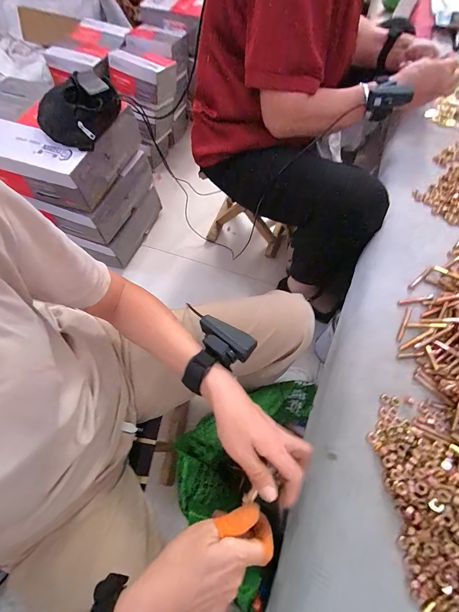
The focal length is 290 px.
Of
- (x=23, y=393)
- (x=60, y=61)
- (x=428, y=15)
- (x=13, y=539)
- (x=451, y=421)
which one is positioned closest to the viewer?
(x=23, y=393)

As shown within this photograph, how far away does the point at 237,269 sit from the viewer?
1.008 meters

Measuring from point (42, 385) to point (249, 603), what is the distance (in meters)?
0.465

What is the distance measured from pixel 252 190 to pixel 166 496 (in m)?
0.758

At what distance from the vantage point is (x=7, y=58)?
1.203 meters

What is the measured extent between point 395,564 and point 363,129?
3.278 ft

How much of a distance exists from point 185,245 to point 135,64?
1.954 feet

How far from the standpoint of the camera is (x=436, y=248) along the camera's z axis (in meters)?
0.508

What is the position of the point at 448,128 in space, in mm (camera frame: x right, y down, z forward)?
(483, -394, 645)

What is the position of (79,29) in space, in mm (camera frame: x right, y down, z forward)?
(-544, -1002, 1055)

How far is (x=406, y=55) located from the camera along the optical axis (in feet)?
2.141

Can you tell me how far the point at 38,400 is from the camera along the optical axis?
0.257m

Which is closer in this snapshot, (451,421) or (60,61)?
(451,421)

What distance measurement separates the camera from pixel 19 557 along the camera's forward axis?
1.195 ft

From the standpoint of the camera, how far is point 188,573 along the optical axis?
0.844 feet

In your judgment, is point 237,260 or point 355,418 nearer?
point 355,418

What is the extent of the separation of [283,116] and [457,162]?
1.209ft

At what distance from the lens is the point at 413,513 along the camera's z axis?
0.340m

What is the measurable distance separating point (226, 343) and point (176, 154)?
1.111 meters

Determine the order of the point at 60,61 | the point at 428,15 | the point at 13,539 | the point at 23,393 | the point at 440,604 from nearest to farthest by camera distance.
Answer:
the point at 23,393
the point at 440,604
the point at 13,539
the point at 428,15
the point at 60,61

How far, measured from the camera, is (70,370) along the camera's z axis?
34.2 cm

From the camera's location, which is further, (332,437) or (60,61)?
(60,61)

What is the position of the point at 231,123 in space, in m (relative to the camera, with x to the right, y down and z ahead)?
(0.004, -0.389, 0.620)
